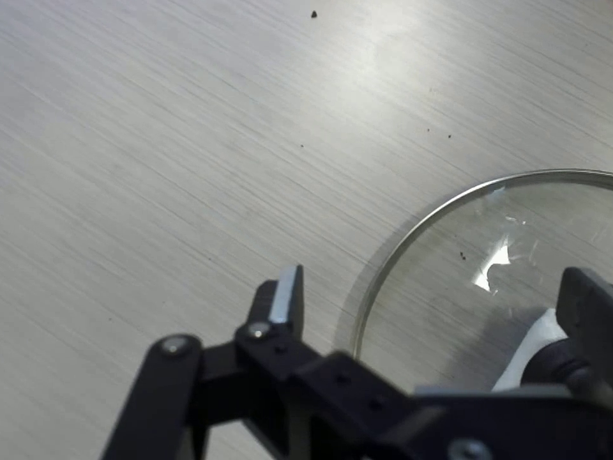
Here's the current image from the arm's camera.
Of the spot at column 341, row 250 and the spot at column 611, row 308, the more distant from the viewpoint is the spot at column 341, row 250.
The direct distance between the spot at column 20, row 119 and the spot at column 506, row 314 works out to 36.2 centimetres.
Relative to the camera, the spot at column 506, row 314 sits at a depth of 28.6 centimetres.
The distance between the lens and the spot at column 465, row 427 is 7.3 centimetres.
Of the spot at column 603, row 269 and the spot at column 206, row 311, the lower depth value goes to the spot at column 603, row 269.
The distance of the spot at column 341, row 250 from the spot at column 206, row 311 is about 10.1 centimetres.
